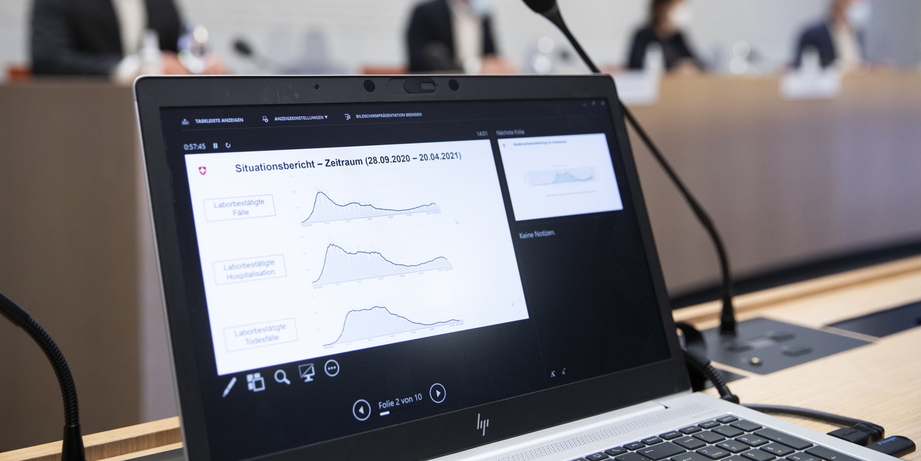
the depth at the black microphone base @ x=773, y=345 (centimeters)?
Maybe 78.5 cm.
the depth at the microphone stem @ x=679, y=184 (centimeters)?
Maybe 77.0 cm.
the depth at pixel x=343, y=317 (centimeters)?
Maybe 53.9 cm.
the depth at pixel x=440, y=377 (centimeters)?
Maybe 55.7 cm.
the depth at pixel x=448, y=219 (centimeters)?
Maybe 58.1 cm.
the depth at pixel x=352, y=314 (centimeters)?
Maybe 54.1 cm.
